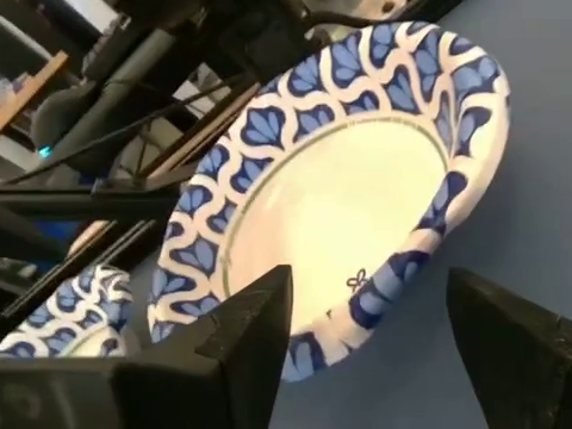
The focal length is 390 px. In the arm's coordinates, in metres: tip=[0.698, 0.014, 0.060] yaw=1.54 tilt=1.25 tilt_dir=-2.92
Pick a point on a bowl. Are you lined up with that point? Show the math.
Bowl: pixel (346, 172)
Spot straight below the gripper: (373, 283)
Error right in the picture ≈ -0.028 m
Error up in the picture ≈ 0.103 m
Picture right, in the arm's axes = (cos(yaw), sin(yaw)) = (cos(1.54), sin(1.54)) = (0.031, 1.000)
Picture up, in the arm's axes = (-sin(yaw), cos(yaw)) = (-1.000, 0.031)
Move = error right · picture right + error up · picture up = -0.028 · (0.031, 1.000) + 0.103 · (-1.000, 0.031) = (-0.104, -0.025) m
New position = tip + move = (0.698, 0.014) + (-0.104, -0.025) = (0.594, -0.011) m
Distance to move = √((-0.104)² + (-0.025)²) = 0.107 m
Lined up (within 0.02 m)? 0.107 ≥ 0.02, so no
